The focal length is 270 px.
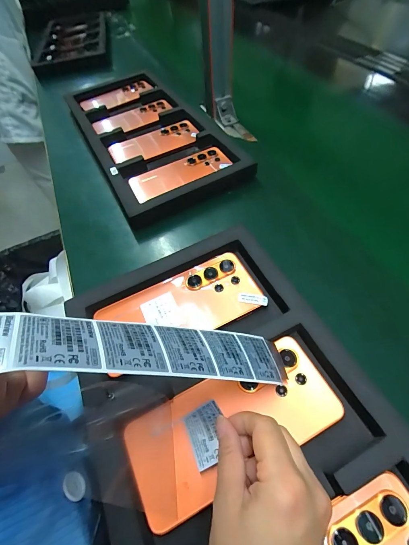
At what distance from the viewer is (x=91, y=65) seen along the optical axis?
0.822 m

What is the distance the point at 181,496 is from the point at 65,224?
0.402 metres

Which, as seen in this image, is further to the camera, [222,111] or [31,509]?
[222,111]

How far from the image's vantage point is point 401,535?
17.7cm

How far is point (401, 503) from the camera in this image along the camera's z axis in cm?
18.4

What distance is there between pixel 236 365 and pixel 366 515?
0.132 m

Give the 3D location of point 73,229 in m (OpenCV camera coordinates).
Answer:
(-0.213, -0.070, 0.440)

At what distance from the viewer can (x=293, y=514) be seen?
5.47 inches

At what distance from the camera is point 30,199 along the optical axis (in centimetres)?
175.6

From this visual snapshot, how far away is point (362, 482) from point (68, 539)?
0.669 ft

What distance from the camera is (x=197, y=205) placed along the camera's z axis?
43.8 cm

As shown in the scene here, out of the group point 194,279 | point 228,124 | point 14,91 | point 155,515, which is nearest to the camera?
point 155,515

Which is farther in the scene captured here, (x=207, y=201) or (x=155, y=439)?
(x=207, y=201)

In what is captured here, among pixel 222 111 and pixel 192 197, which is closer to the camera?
pixel 192 197

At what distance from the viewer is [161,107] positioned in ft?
1.901

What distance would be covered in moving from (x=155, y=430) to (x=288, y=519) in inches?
4.82

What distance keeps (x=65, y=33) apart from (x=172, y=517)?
1356mm

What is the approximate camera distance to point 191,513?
195 mm

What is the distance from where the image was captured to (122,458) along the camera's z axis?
0.224 metres

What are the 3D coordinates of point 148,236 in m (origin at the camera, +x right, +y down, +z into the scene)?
(-0.088, -0.056, 0.426)

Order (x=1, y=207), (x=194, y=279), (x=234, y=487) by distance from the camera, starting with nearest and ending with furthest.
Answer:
(x=234, y=487) → (x=194, y=279) → (x=1, y=207)

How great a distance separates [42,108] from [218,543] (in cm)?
112.4

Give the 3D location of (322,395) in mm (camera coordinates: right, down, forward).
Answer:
(99, 103, 228)
